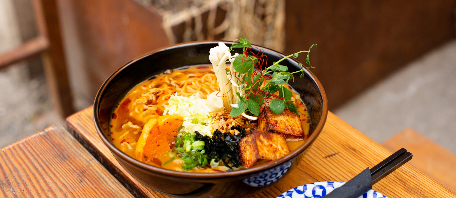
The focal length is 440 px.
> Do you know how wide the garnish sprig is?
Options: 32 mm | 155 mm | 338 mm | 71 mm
71 mm
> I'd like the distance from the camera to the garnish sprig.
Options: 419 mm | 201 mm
419 mm
